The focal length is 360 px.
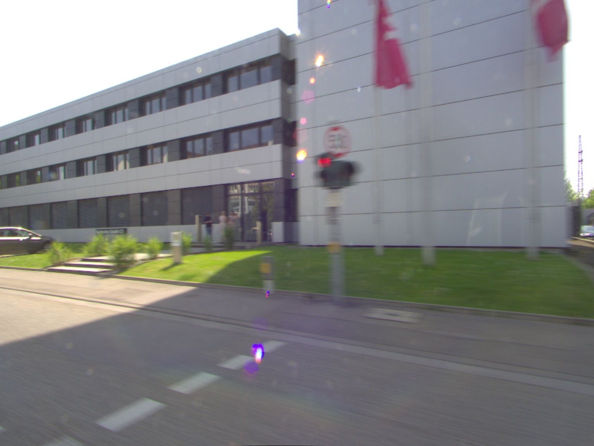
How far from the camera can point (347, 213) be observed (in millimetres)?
14718

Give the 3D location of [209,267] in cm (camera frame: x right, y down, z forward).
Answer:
(-254, 122, 1038)

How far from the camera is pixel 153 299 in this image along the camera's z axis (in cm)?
776

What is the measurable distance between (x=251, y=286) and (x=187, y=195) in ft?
53.0

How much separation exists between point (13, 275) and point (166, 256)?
5.08 meters

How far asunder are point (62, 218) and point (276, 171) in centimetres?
2189

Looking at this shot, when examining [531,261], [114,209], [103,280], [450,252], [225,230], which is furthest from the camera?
[114,209]

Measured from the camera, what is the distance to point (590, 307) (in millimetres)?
5709

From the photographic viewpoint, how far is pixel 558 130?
1153 cm

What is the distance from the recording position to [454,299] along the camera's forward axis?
6.62 m

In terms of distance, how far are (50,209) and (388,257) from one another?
31.6 metres

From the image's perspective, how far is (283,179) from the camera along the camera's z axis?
1957cm

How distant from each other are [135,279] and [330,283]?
5750 mm

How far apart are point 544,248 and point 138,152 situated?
2382 cm

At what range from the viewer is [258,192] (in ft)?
81.5

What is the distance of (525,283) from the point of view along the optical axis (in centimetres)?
687

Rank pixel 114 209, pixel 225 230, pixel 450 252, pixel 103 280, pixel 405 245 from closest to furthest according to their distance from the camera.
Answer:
pixel 103 280
pixel 450 252
pixel 405 245
pixel 225 230
pixel 114 209

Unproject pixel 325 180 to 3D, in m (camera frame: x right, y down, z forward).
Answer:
(0.52, -0.75, 6.70)

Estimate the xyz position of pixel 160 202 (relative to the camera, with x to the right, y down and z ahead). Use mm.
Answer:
(-9260, -1315, 24329)

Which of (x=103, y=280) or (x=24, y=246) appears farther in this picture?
(x=24, y=246)

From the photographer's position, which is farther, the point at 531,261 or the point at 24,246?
the point at 24,246

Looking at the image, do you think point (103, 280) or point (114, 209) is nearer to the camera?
point (103, 280)

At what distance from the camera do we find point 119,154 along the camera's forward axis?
26727 mm
